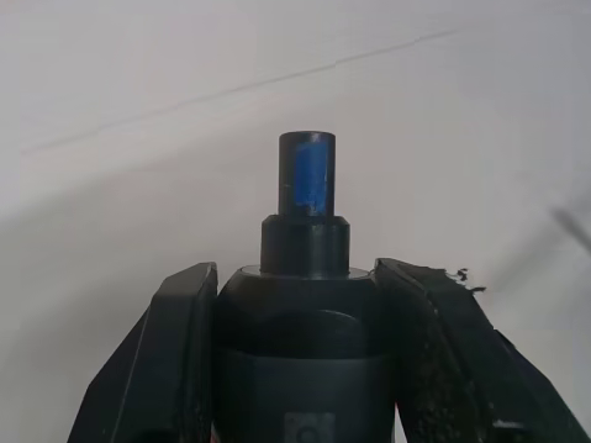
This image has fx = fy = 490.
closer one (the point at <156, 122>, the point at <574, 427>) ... The point at <574, 427>
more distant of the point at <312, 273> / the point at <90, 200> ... The point at <90, 200>
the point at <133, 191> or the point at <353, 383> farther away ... The point at <133, 191>
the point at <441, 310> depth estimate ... 7.4 centimetres
